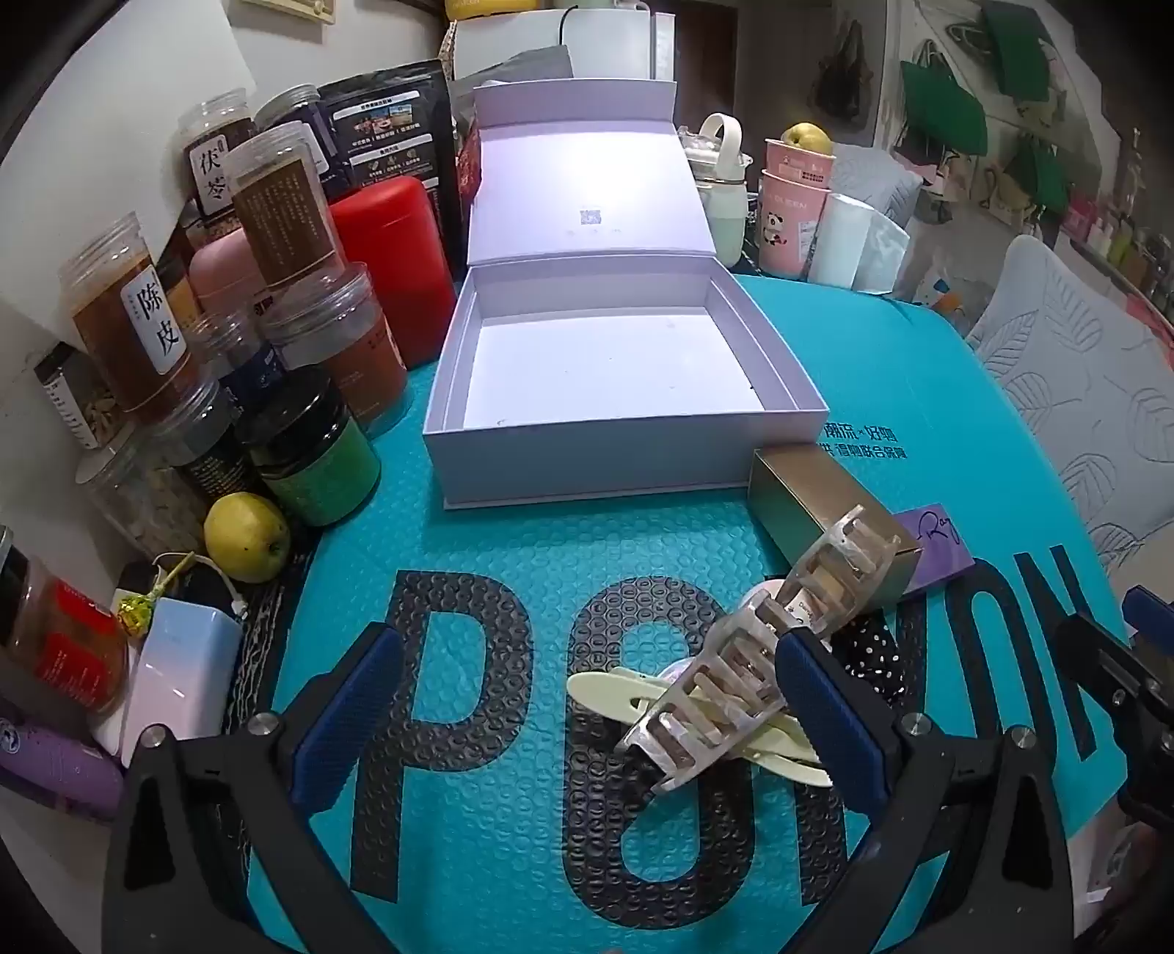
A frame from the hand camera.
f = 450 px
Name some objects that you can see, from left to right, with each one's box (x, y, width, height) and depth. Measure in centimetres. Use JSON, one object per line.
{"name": "clear plastic jar", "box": [191, 307, 93, 111], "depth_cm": 22.7}
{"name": "yellow apple", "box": [204, 492, 87, 91], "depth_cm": 20.0}
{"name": "clear plastic jar", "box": [223, 122, 121, 171], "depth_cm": 17.6}
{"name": "green jar black lid", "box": [236, 365, 113, 105], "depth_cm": 20.3}
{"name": "clear plastic jar", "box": [263, 264, 145, 173], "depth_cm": 23.4}
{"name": "red plastic container", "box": [331, 175, 125, 193], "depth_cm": 25.9}
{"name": "lavender open box", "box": [424, 80, 403, 427], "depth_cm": 35.6}
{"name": "gold cardboard box", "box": [748, 444, 173, 164], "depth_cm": 20.1}
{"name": "pink paper cup", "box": [757, 172, 71, 107], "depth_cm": 40.7}
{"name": "pink paper cup", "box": [765, 139, 69, 50], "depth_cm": 36.2}
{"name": "black polka dot scrunchie", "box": [831, 611, 74, 99], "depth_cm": 17.3}
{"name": "purple card", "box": [895, 504, 79, 91], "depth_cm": 20.7}

